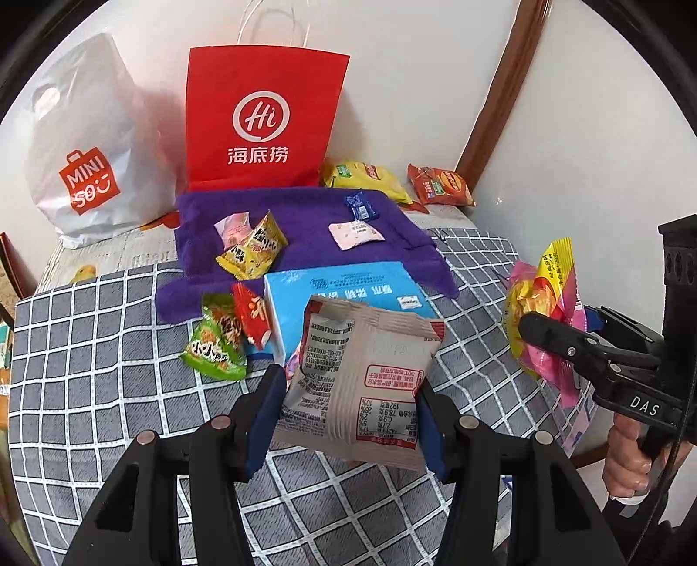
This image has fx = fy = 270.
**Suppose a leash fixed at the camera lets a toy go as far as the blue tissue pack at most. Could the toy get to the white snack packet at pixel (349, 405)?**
Yes.

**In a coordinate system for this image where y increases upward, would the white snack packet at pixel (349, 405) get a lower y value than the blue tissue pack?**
Yes.

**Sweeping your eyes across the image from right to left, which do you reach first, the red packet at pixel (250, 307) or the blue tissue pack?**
The blue tissue pack.

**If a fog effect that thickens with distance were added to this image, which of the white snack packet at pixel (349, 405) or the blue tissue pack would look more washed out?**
The blue tissue pack.

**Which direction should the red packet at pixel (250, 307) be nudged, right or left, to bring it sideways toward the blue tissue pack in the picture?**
Right.

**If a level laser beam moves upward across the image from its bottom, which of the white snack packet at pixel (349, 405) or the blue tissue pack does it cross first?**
The white snack packet.

